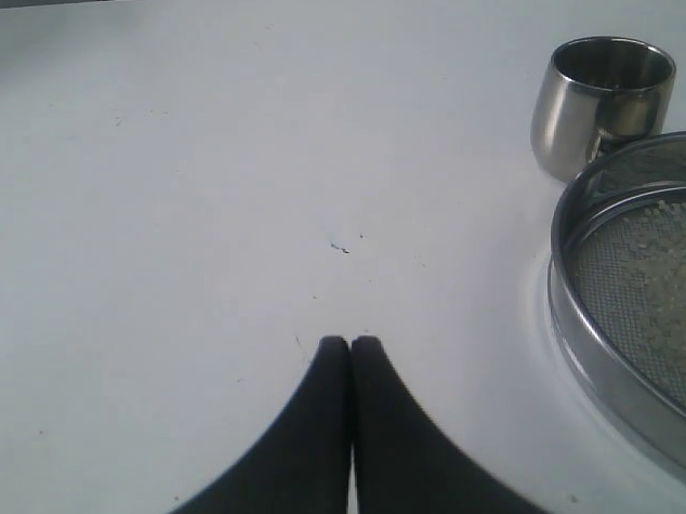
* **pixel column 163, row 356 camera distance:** 285 mm
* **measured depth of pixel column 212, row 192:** 381 mm
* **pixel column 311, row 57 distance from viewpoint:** 518 mm
